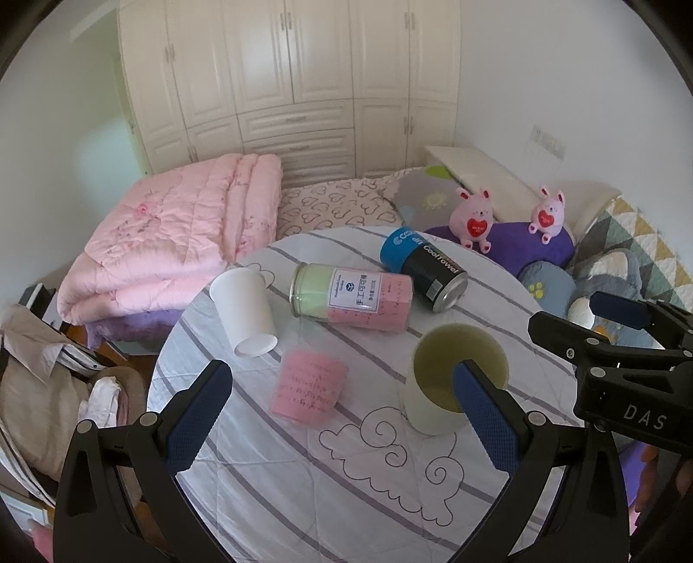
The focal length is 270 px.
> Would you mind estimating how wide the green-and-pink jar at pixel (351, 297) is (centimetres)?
approximately 5.9 cm
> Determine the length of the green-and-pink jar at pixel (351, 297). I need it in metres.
approximately 0.131 m
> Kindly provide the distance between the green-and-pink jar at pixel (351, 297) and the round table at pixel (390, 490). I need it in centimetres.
approximately 19.8 cm
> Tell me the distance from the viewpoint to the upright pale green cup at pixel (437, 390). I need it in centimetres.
approximately 24.5 cm
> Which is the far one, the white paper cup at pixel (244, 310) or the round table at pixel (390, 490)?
the white paper cup
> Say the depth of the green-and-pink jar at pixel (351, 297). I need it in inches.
approximately 10.9 in
